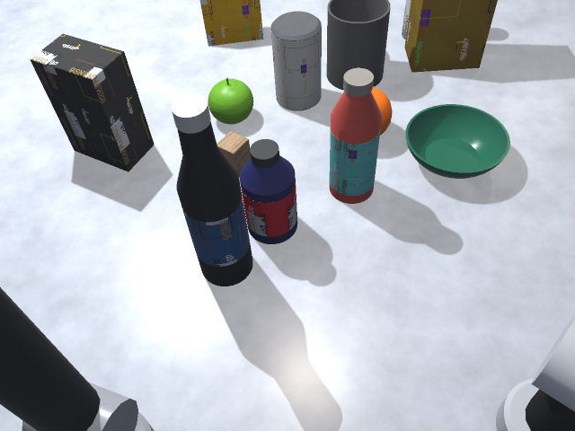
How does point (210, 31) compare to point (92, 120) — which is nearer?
point (92, 120)

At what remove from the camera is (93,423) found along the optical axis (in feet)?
1.24

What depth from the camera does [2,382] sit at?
288 millimetres

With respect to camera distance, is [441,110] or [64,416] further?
[441,110]

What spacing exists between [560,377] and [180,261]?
0.40 m

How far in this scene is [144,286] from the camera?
0.60 metres

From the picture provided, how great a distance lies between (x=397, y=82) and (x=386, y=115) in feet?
0.46

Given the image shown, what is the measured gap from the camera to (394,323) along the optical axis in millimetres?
560

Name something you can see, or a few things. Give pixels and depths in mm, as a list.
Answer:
- box (94,100): 627 mm
- can (297,60): 707 mm
- block (235,150): 668 mm
- bottle (269,194): 562 mm

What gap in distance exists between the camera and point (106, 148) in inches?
27.48

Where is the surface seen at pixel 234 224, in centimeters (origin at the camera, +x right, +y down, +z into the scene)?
(-5.2, 0.8, 52.4)

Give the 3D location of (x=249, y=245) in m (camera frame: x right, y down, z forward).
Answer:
(-0.041, 0.033, 0.582)

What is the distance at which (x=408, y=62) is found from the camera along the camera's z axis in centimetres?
83.6

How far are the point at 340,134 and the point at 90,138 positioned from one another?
338mm

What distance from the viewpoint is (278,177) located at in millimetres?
561

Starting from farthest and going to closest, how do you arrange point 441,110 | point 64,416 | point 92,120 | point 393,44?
point 393,44 → point 441,110 → point 92,120 → point 64,416

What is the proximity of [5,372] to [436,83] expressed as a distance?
2.278ft

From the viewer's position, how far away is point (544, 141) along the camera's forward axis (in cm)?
71.5
